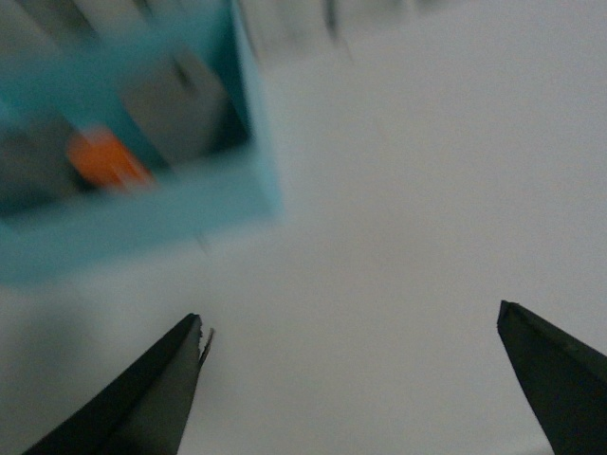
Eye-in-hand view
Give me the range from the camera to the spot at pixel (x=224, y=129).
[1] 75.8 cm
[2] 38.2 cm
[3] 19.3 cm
[2] 38.2 cm

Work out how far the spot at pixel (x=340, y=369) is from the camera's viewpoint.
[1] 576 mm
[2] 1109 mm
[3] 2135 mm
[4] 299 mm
[4] 299 mm

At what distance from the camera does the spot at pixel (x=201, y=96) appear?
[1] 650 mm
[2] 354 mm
[2] 354 mm

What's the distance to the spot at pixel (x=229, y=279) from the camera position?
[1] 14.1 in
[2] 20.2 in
[1] 14.1 in

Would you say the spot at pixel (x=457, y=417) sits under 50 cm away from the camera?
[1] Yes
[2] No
[1] Yes

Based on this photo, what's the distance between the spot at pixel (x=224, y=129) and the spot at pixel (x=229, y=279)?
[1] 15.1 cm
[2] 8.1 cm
[1] 15.1 cm

